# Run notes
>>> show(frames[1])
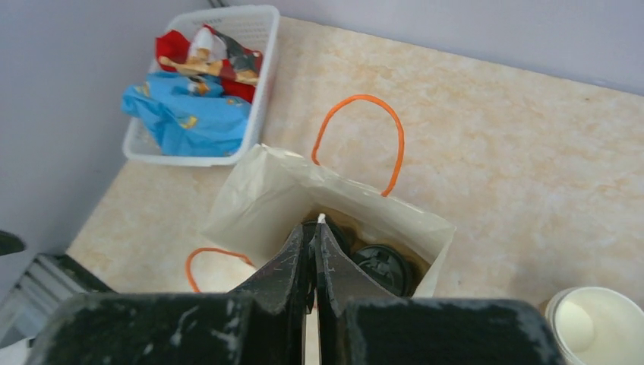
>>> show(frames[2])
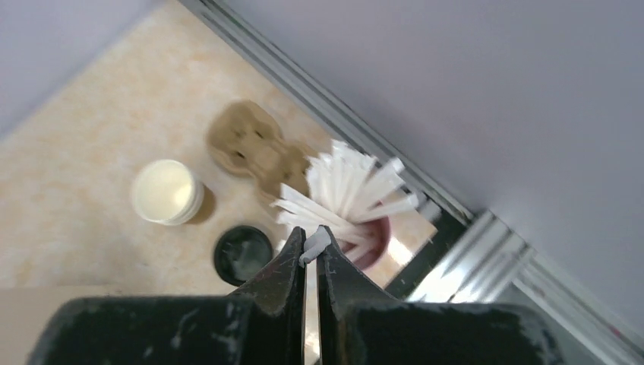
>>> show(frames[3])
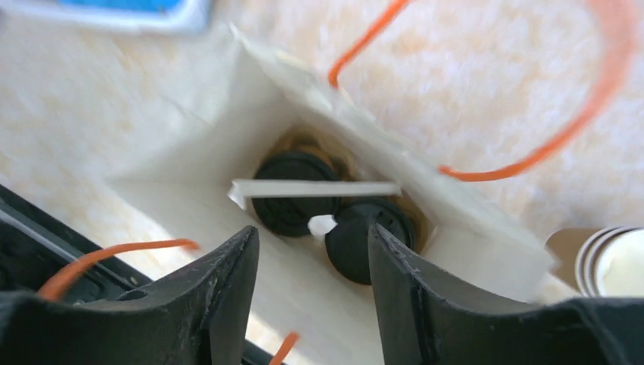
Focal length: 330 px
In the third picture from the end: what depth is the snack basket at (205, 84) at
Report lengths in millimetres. It's about 627 millimeters away.
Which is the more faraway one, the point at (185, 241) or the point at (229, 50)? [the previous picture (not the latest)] It's the point at (229, 50).
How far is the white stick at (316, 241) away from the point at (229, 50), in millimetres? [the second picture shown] I get 612 millimeters.
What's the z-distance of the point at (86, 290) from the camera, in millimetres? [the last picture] 465 millimeters or so.
